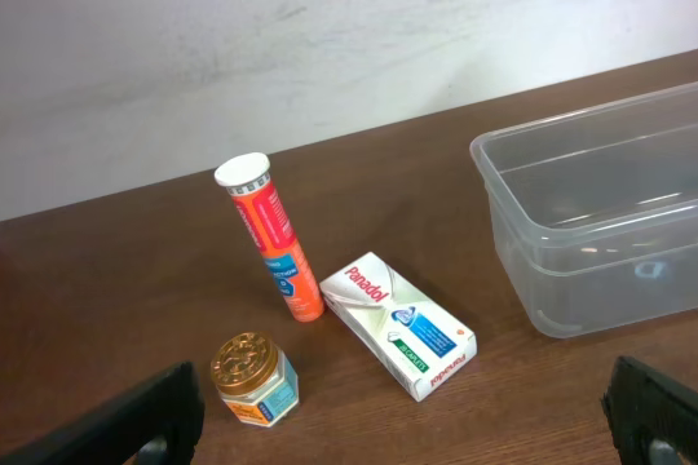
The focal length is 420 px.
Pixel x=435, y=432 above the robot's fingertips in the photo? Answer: No
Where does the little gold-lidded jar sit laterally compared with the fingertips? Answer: 8.9 cm to the left
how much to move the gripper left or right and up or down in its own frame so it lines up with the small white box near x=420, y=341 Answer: 0.8 cm to the right, 10.7 cm down
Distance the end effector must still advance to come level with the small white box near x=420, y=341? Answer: Around 13.9 cm
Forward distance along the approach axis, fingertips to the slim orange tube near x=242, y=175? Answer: Around 17.4 cm
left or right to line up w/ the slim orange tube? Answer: Left
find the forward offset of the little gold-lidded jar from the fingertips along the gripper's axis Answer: Around 11.1 cm
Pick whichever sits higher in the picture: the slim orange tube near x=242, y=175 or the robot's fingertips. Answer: The slim orange tube near x=242, y=175
